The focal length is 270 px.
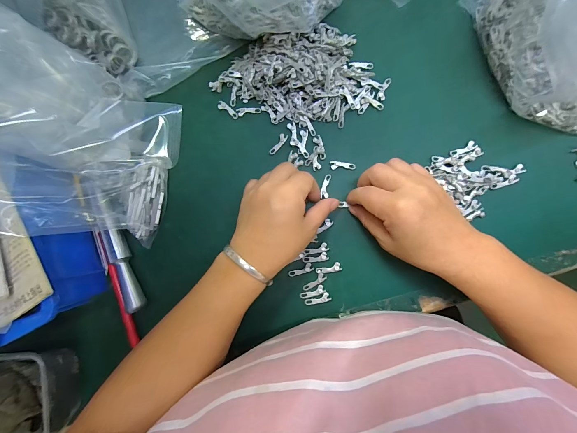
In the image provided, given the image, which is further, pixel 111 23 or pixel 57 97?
pixel 111 23

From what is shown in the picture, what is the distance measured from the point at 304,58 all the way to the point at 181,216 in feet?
0.75

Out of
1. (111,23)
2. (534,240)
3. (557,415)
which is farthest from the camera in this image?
(111,23)

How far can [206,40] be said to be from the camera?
322 mm

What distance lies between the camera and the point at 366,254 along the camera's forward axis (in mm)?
303

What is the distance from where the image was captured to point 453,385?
0.540 ft

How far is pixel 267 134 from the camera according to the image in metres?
0.32

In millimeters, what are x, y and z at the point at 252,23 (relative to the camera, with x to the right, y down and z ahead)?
(-38, -205, 284)

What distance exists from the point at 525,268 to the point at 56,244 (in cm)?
43.5

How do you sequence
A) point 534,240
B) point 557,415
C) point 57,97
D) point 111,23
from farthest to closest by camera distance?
point 111,23, point 534,240, point 57,97, point 557,415

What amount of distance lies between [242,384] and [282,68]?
0.975 feet

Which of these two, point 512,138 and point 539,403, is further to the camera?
point 512,138

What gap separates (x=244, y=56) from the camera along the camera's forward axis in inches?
12.71

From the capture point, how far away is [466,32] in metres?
0.30

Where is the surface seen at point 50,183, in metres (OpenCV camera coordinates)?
(-0.233, -0.032, 0.262)

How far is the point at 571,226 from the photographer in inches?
11.27

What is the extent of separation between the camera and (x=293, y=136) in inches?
12.29

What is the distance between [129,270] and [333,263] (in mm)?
237

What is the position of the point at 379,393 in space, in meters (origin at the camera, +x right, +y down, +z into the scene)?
(0.060, 0.116, 0.176)

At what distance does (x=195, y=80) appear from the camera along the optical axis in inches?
12.95

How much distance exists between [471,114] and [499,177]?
0.08 meters

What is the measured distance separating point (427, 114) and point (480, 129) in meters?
0.06

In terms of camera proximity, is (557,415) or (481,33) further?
(481,33)
